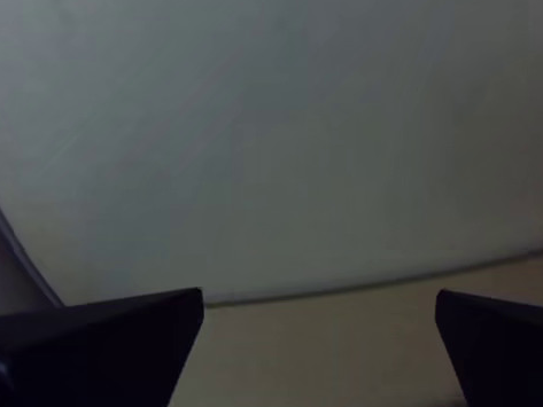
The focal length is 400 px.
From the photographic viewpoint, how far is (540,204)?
0.504m

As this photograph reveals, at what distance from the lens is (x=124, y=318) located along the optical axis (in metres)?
0.070

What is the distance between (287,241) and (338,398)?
22.0 cm

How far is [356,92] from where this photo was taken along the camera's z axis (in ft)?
1.360

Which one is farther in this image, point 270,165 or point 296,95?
point 270,165

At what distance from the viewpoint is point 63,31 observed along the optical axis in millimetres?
357

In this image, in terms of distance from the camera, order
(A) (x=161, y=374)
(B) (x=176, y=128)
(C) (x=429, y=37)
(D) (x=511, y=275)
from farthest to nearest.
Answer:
(D) (x=511, y=275) → (B) (x=176, y=128) → (C) (x=429, y=37) → (A) (x=161, y=374)

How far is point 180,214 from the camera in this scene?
507 mm

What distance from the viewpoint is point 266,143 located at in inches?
17.76

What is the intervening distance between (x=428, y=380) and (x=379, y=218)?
0.745ft

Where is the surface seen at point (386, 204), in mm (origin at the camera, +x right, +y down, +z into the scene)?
(149, 2, 504)

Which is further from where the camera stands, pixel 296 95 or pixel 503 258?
pixel 503 258

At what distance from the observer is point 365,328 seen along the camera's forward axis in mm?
526

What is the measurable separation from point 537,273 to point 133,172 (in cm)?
62.3

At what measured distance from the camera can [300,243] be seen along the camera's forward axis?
1.771ft

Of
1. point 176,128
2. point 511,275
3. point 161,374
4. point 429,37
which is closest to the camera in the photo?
point 161,374

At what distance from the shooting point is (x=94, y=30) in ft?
1.182

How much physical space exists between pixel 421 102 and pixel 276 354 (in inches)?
14.68

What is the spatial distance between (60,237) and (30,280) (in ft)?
0.452

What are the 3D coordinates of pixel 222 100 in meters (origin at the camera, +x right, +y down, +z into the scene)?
(-0.055, -0.111, 0.418)

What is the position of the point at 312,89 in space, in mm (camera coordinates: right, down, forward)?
(43, -122, 412)

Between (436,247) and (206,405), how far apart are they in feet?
1.293

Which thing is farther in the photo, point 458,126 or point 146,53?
point 458,126
